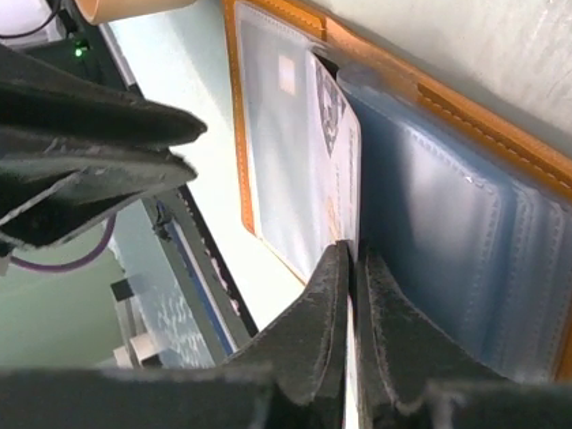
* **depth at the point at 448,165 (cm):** 10.8
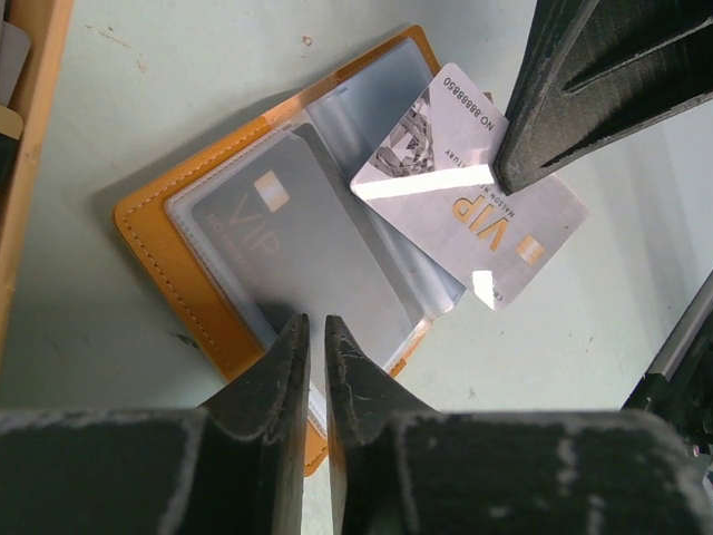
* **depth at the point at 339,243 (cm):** 16.4
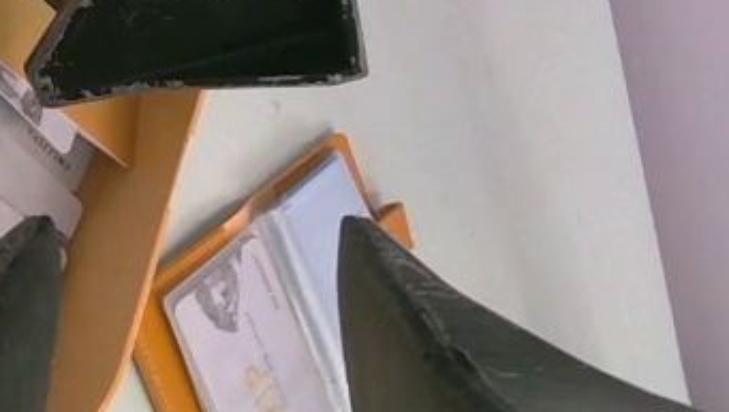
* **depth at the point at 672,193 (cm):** 86.9
